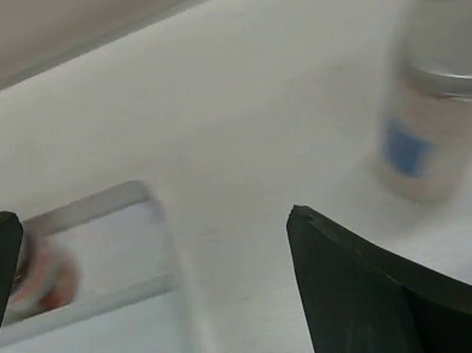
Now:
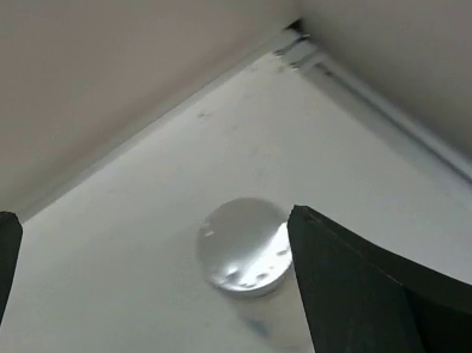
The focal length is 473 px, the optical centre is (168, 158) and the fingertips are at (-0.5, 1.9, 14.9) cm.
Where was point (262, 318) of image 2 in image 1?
[426, 138]
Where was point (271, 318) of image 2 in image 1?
[439, 140]
